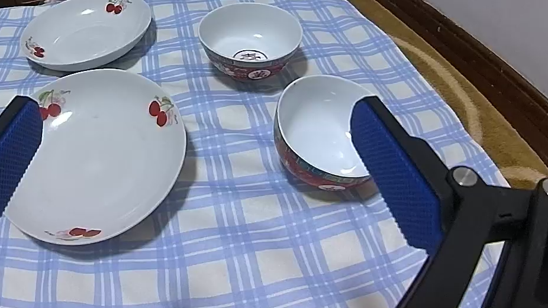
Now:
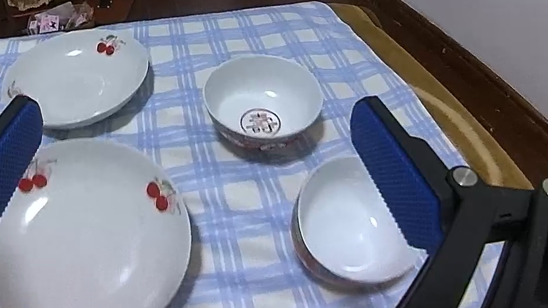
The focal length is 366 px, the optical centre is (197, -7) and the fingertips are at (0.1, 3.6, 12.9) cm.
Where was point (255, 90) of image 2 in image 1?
[245, 34]
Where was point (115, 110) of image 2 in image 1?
[121, 52]
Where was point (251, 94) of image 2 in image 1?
[241, 37]
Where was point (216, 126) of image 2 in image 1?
[210, 60]
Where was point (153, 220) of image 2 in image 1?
[154, 135]
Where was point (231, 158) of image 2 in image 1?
[224, 88]
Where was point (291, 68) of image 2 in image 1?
[275, 12]
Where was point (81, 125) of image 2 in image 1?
[91, 66]
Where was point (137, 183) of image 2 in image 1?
[140, 104]
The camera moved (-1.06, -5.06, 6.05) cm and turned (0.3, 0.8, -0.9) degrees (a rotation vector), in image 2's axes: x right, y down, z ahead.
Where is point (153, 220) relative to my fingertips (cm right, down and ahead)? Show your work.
In image 1: (154, 135)
Lens distortion: too large to triangulate
Depth by eye ≈ 24.8 cm
Right of the camera ≈ -3.5 cm
Down from the camera ≈ 18.0 cm
Offset = (right, down, depth) − fingertips = (-3.5, 18.0, 24.8) − (0.1, 3.6, 12.9) = (-3.6, 14.4, 11.9) cm
Would the fingertips close on that exact spot? no
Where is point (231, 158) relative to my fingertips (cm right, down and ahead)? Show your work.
In image 1: (224, 88)
Lens distortion: too large to triangulate
Depth by eye ≈ 31.4 cm
Right of the camera ≈ 3.2 cm
Down from the camera ≈ 15.3 cm
Offset = (right, down, depth) − fingertips = (3.2, 15.3, 31.4) − (0.1, 3.6, 12.9) = (3.1, 11.7, 18.5) cm
Would the fingertips close on that exact spot? no
